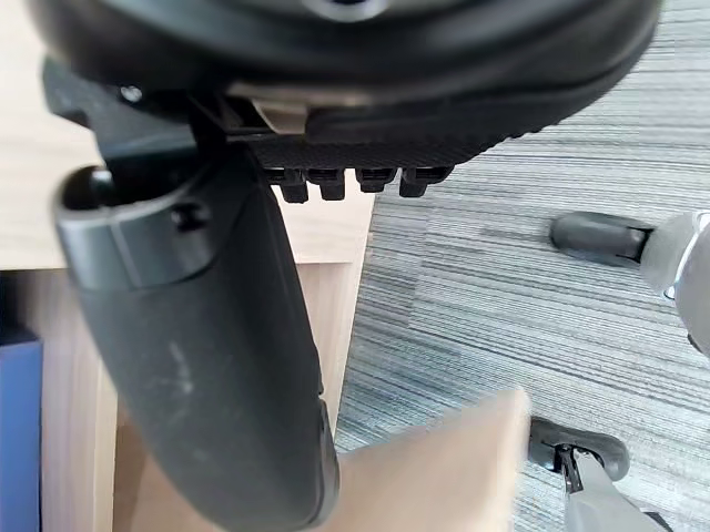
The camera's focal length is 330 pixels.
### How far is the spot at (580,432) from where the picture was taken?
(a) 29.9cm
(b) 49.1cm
(b) 49.1cm

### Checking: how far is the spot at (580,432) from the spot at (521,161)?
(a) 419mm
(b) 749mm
(a) 419mm

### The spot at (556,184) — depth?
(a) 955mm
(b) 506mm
(b) 506mm

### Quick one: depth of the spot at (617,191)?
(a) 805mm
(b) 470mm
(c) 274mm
(b) 470mm

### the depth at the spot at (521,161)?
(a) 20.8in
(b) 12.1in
(a) 20.8in

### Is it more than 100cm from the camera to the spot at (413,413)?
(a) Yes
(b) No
(b) No

